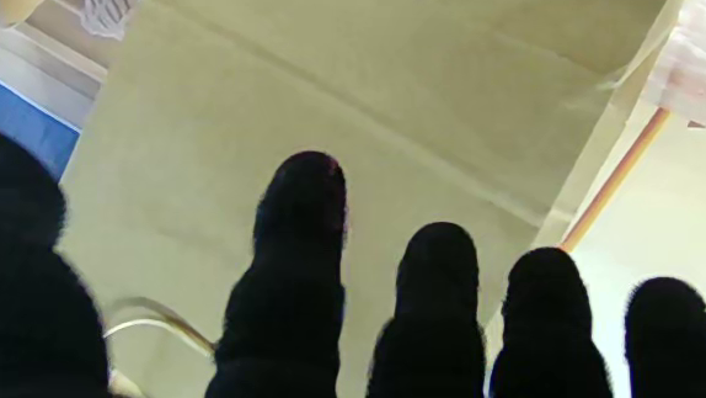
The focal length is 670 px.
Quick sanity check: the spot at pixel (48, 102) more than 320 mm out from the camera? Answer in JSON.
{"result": true}
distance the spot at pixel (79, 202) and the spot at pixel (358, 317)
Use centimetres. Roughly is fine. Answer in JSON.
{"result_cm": 15}
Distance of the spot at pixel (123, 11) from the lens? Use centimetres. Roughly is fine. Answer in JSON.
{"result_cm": 80}
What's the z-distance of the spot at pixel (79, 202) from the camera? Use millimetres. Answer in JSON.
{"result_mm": 322}
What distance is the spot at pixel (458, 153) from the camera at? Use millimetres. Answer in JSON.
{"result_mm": 253}
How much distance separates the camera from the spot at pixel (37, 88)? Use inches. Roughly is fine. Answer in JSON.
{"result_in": 31}
